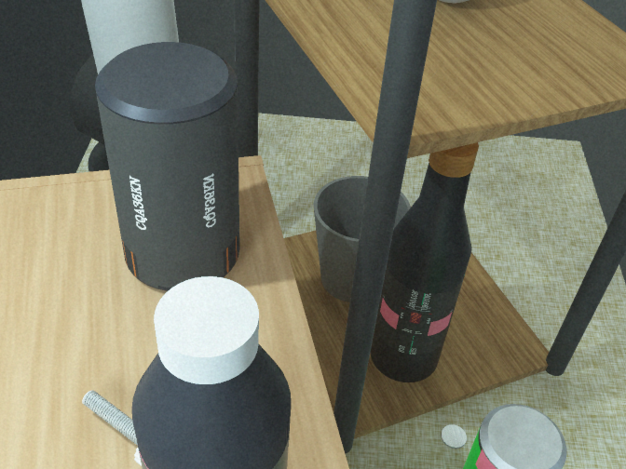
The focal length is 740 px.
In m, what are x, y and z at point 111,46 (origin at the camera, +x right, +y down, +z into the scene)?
(-0.174, -0.162, 0.638)

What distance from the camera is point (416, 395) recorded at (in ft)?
2.02

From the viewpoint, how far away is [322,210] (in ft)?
2.18

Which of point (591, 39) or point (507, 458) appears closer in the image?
point (507, 458)

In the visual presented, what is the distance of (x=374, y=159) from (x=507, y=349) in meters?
0.34

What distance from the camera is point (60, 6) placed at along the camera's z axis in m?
2.31

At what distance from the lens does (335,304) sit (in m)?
0.68

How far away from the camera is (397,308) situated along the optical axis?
56.7cm

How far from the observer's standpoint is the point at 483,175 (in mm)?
840

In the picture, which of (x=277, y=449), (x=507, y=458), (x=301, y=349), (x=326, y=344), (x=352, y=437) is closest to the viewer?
(x=277, y=449)

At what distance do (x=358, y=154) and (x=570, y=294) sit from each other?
0.28 metres

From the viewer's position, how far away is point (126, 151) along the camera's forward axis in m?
0.34

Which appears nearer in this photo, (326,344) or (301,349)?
(301,349)

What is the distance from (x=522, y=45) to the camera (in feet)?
1.53

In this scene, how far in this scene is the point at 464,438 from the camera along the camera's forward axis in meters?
0.59

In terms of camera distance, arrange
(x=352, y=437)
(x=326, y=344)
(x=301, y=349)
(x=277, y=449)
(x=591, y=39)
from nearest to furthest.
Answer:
(x=277, y=449)
(x=301, y=349)
(x=591, y=39)
(x=352, y=437)
(x=326, y=344)

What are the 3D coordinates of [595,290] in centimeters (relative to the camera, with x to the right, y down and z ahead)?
(21.8, 4.3, 56.8)

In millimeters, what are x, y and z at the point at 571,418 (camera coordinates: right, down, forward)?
(216, 154, 617)

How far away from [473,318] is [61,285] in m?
0.40

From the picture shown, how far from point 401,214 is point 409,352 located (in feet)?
0.42

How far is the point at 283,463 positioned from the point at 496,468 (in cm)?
22.6

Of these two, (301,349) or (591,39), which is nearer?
(301,349)

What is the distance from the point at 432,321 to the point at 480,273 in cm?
17.1
